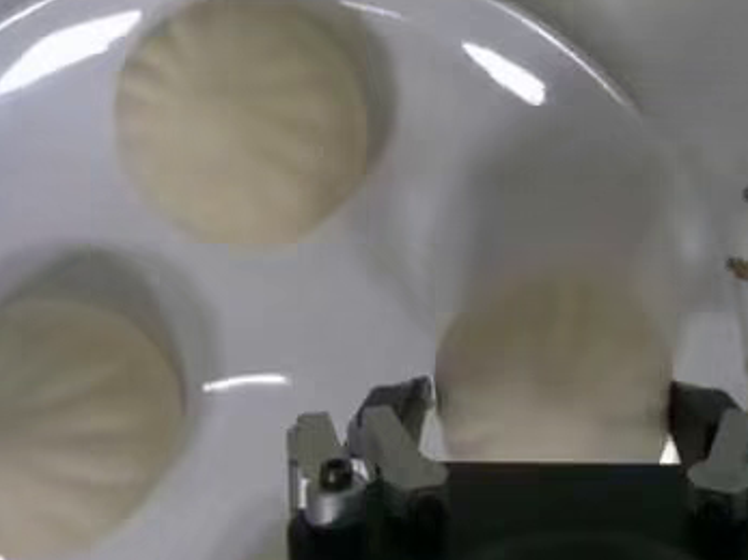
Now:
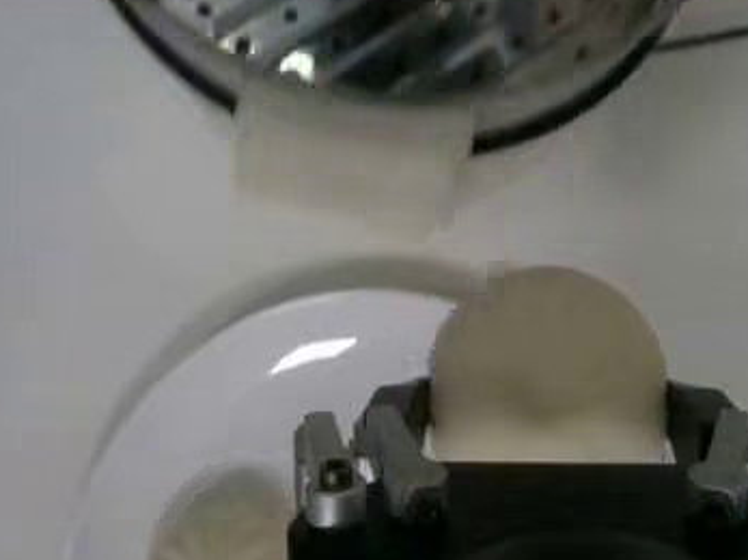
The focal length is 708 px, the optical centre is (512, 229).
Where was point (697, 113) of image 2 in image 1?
out of view
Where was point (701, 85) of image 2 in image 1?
out of view
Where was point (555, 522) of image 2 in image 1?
on the gripper
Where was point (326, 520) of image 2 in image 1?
on the gripper
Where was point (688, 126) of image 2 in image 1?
out of view
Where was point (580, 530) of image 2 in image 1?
on the gripper
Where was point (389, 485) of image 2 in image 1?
on the gripper
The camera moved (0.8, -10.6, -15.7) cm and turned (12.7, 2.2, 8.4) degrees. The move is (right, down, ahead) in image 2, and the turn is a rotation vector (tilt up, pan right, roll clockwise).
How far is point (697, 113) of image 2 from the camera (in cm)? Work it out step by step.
In image 1: out of view, so can't triangulate
Estimated depth ≈ 55.2 cm
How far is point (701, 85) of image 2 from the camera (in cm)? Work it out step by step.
In image 1: out of view, so can't triangulate
Estimated depth ≈ 55.6 cm
